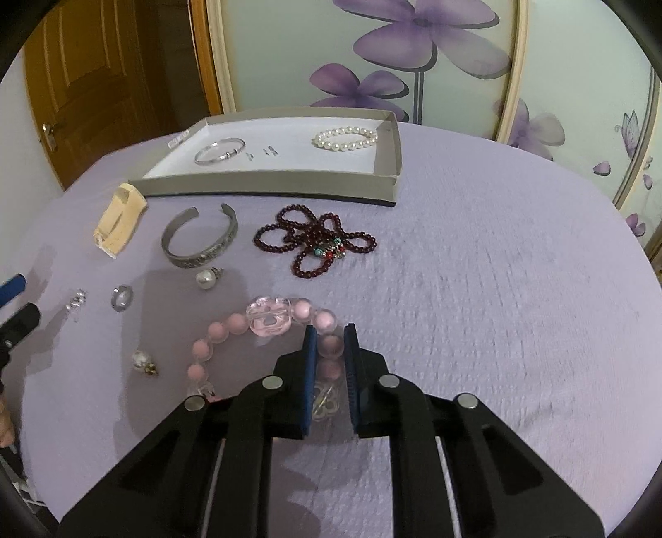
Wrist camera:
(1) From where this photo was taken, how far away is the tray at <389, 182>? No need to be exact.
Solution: 0.17 m
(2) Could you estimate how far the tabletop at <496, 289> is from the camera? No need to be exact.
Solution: 0.15 m
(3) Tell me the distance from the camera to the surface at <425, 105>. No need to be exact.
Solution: 0.55 m
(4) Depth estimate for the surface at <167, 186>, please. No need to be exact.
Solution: 0.21 m
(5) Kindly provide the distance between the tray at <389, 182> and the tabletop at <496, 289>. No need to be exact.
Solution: 0.11 m
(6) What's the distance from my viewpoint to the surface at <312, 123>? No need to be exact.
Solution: 0.30 m
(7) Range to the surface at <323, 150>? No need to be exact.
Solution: 0.26 m
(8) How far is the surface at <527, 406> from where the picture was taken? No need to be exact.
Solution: 0.10 m
